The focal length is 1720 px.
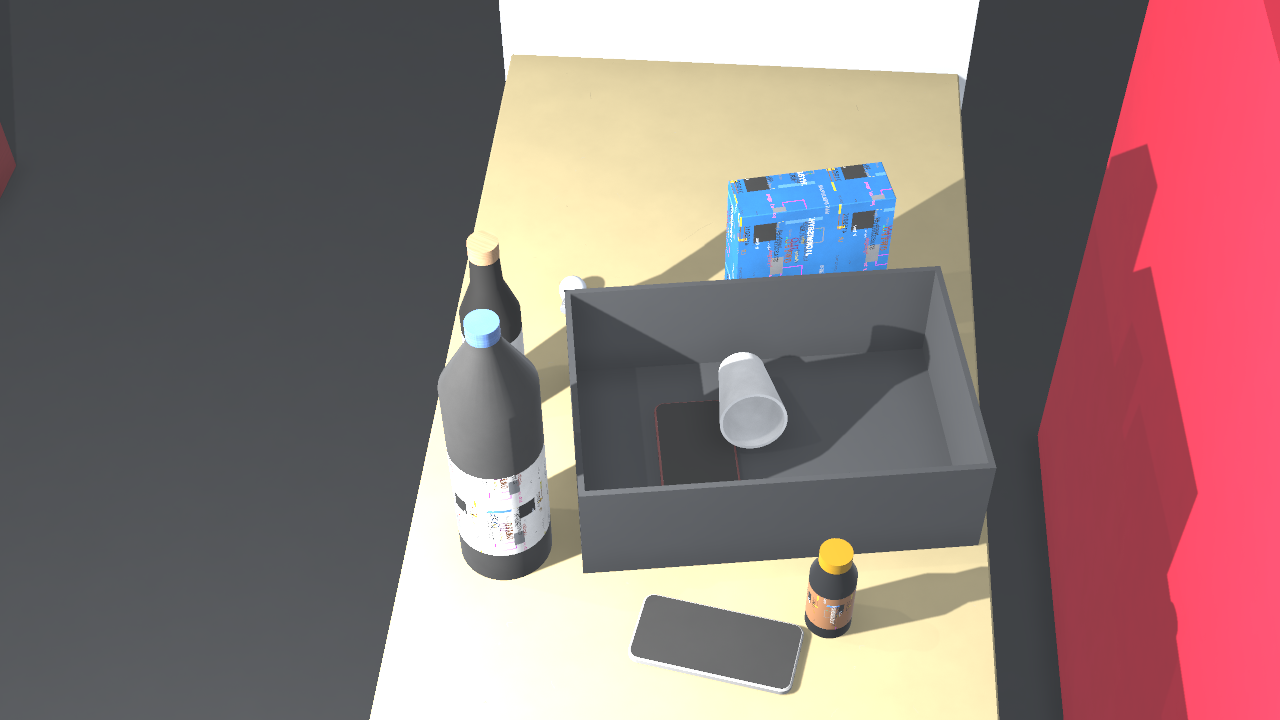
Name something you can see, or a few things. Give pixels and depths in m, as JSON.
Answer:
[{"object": "bottle", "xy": [496, 452], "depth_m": 1.483}]

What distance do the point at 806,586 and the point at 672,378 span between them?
28.7cm

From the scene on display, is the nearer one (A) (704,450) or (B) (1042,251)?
(A) (704,450)

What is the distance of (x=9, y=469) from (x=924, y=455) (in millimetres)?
1545

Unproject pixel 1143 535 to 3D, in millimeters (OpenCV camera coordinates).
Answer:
(564, 197, 1921)

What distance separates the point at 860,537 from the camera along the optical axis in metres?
1.622

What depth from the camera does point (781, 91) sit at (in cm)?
210.4

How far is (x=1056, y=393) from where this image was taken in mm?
2510

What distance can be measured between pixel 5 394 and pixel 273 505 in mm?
510

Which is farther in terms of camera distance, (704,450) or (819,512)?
(704,450)

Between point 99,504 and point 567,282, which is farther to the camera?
point 99,504

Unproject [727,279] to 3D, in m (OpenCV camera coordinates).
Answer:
(0.088, -0.081, 1.721)

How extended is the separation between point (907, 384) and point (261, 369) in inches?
51.89

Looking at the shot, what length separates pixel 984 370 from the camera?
8.991ft

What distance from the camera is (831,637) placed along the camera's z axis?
5.176 ft

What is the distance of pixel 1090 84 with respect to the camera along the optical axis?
3215 millimetres

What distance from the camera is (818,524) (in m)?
1.601

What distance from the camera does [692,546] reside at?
161.1 centimetres
